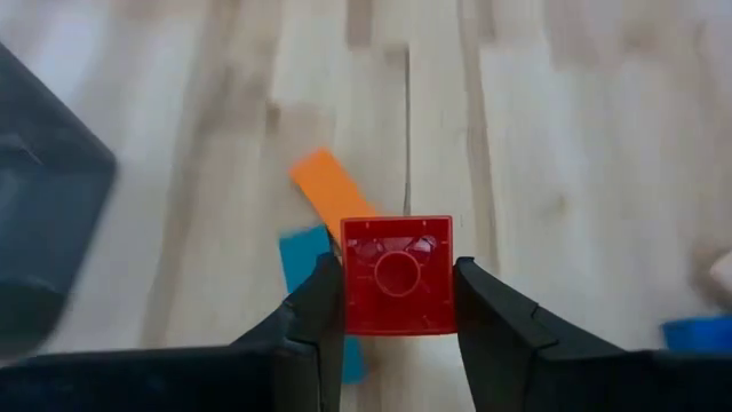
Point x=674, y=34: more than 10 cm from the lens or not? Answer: yes
